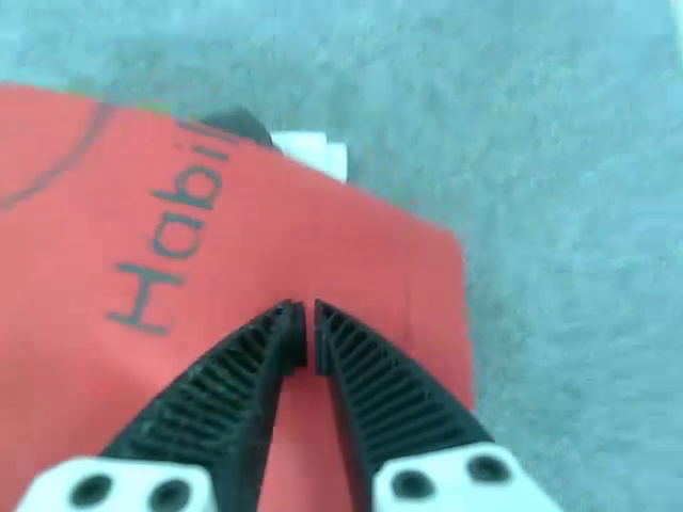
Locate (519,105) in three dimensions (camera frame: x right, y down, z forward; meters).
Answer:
(0.098, -0.088, 0.281)

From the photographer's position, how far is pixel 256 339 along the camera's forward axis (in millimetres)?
120

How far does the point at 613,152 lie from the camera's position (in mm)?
292

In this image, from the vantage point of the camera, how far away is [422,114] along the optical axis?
26.7 centimetres

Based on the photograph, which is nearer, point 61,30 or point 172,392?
point 172,392

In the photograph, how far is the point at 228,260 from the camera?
15.3cm

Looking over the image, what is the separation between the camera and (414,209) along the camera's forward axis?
0.855ft

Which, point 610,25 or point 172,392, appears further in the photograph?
point 610,25

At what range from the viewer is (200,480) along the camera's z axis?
7.3 cm

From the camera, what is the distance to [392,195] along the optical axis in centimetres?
25.8

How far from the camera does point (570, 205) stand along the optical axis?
0.282 meters

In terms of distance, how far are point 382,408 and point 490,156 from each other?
0.695 ft

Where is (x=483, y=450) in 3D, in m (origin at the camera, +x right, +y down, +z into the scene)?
(0.022, 0.032, 0.081)

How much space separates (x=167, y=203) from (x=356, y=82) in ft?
0.474

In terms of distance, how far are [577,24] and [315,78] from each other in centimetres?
17.0

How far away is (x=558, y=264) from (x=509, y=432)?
0.098 metres

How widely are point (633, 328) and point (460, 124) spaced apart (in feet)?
0.518

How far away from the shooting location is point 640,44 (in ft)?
0.998

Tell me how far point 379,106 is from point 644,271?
0.186 metres

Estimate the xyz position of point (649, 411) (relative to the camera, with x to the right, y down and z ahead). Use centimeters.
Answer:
(17.6, 9.1, 28.4)

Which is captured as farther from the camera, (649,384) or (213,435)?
(649,384)
